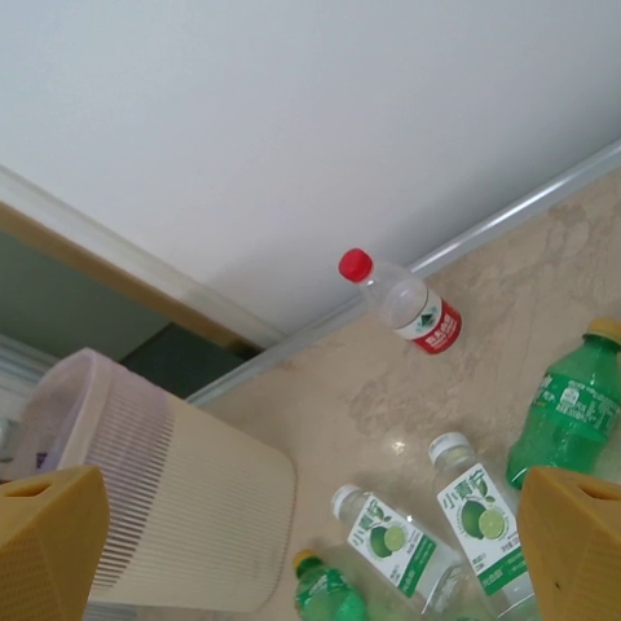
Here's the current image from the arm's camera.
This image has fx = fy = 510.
If the red-capped bottle @ (403, 300) started tipping sideways toward the green bottle @ (577, 401), which side of the red-capped bottle @ (403, 300), right or left as the camera sees it, would need a brace?
right
A curtain drawn sideways across the camera's view hides the green bottle @ (577, 401) sooner than the red-capped bottle @ (403, 300). Was it drawn from the right or left?
right
